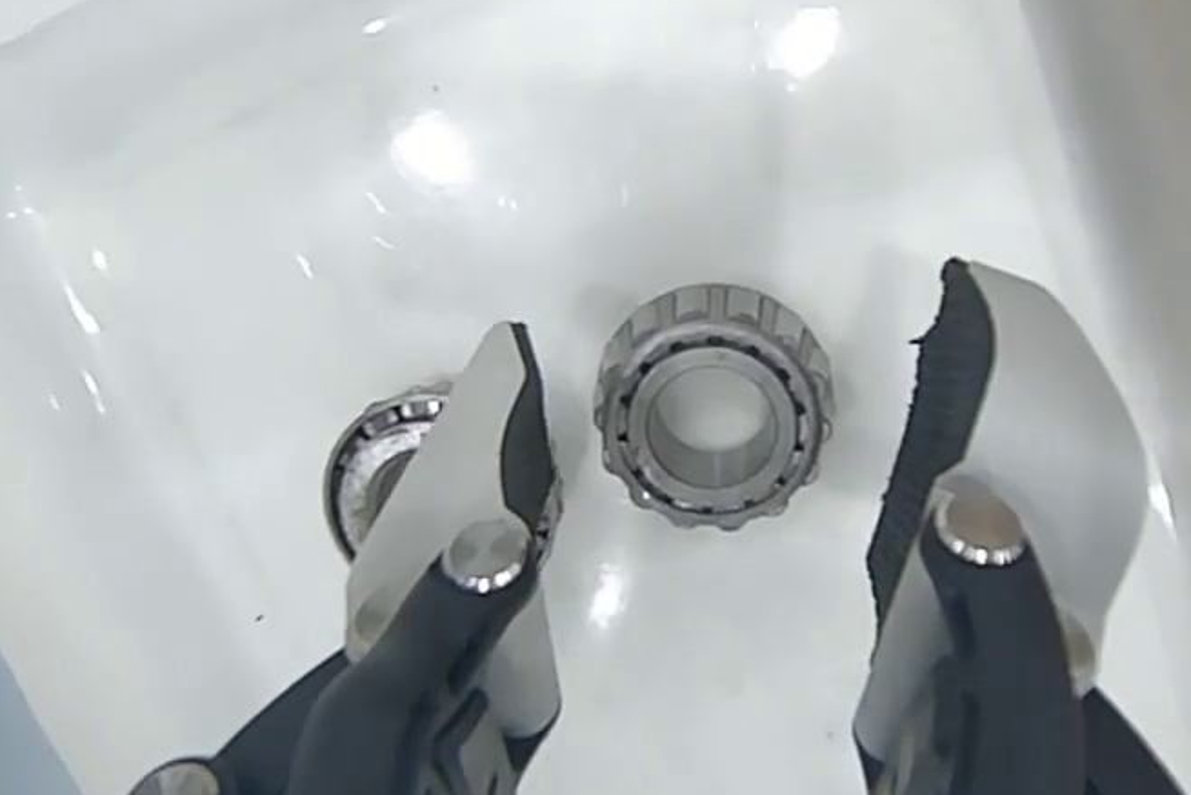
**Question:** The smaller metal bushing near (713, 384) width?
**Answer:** 3.6 cm

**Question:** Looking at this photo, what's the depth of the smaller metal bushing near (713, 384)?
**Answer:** 13.5 cm

